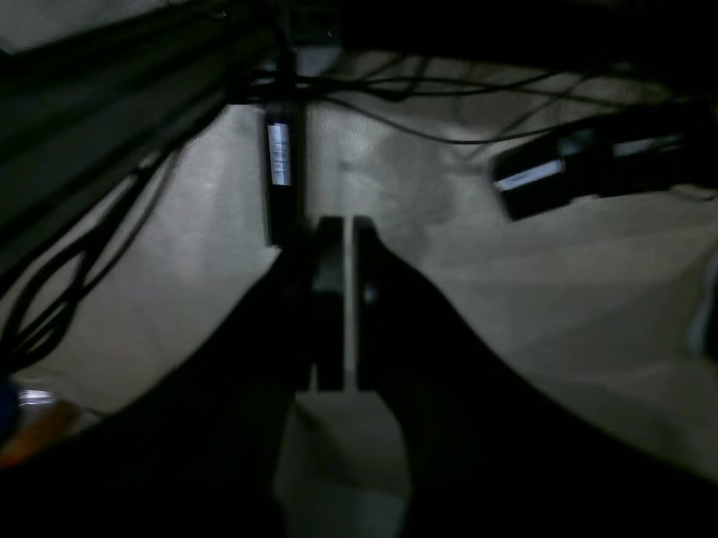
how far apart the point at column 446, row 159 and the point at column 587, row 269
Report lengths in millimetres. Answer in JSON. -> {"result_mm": 233}
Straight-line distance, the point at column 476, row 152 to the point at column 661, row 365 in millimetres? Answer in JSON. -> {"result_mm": 428}
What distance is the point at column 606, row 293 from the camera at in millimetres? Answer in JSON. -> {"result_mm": 531}
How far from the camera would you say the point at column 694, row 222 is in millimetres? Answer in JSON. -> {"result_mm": 457}
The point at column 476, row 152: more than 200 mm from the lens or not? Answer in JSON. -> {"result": true}
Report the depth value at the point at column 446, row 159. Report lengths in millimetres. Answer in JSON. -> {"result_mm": 471}
